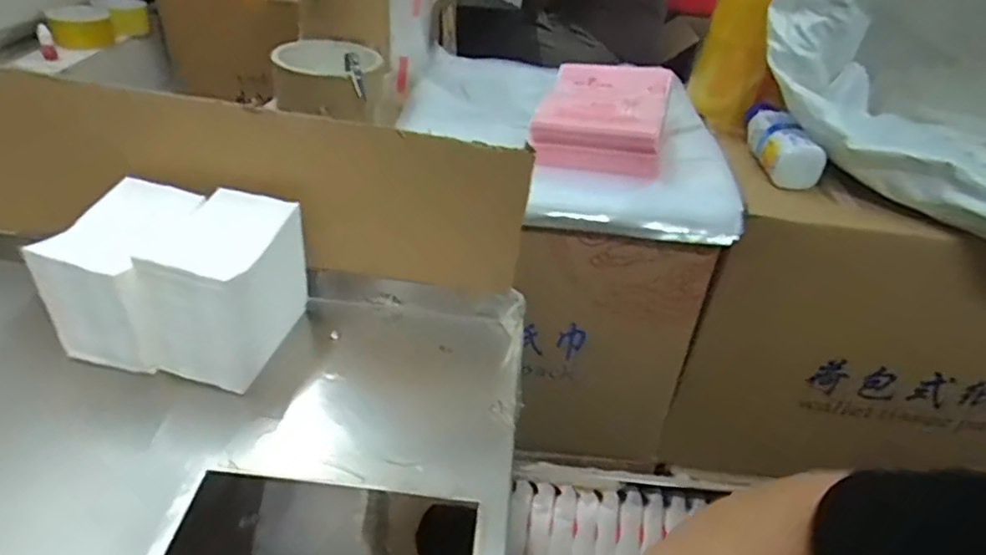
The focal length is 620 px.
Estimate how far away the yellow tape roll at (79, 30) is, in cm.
106.5
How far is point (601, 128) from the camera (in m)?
0.64
